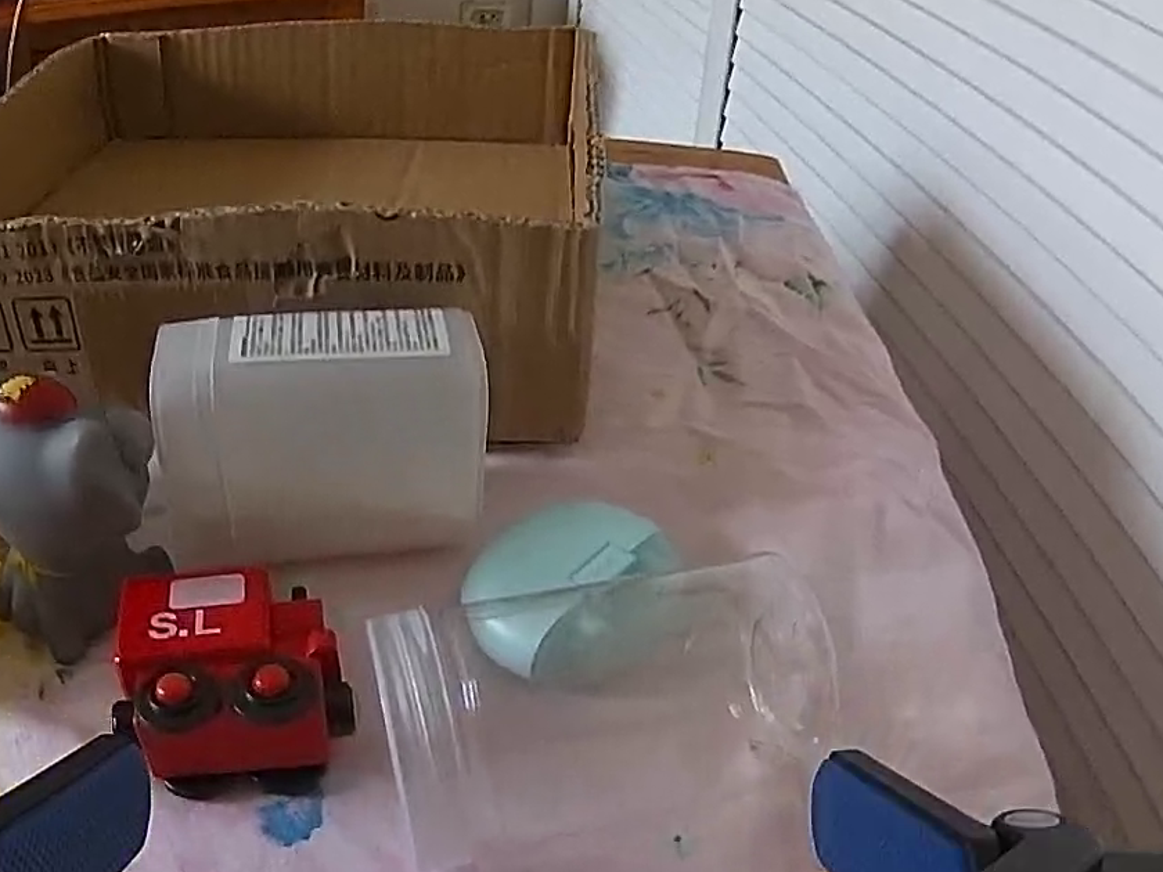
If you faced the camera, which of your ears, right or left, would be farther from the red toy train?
Left
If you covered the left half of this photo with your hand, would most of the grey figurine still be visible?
No
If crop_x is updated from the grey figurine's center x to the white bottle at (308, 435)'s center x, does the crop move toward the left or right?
Right
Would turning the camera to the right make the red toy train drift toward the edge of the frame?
Yes
